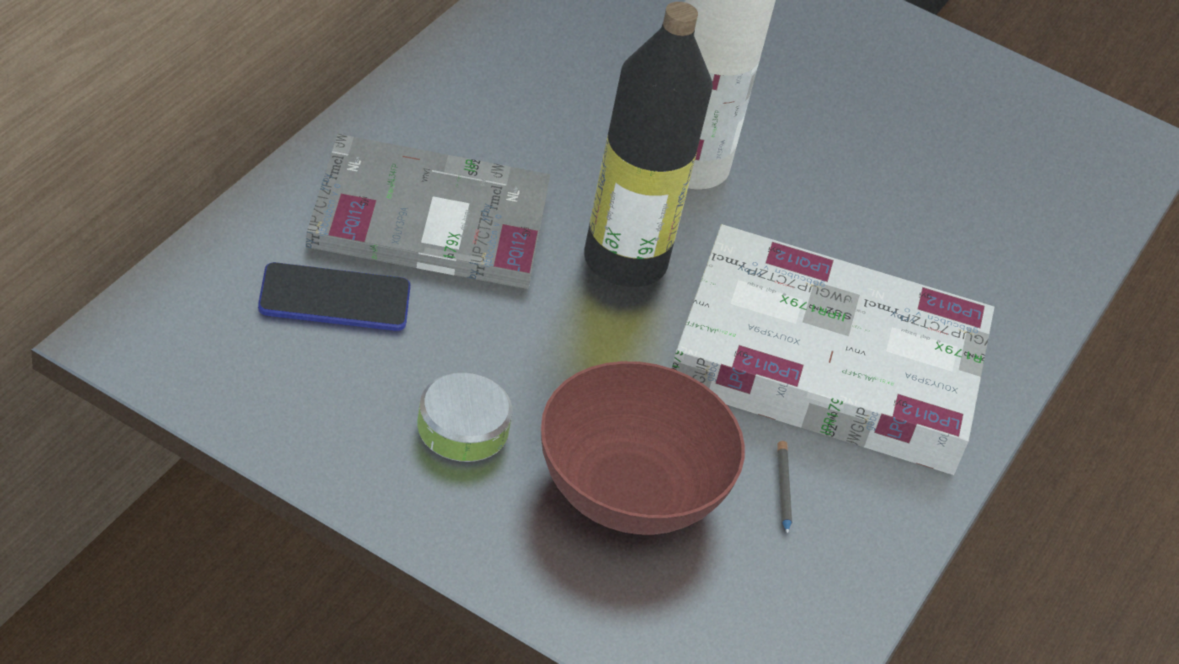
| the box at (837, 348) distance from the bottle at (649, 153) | 0.9 feet. |
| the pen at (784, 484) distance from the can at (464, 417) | 1.0 feet. |
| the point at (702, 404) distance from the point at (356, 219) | 1.3 feet. |
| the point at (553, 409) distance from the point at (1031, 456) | 4.0 feet. |
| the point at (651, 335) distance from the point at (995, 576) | 2.9 feet. |
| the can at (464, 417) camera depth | 6.0 feet. |
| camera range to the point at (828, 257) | 6.6 feet. |
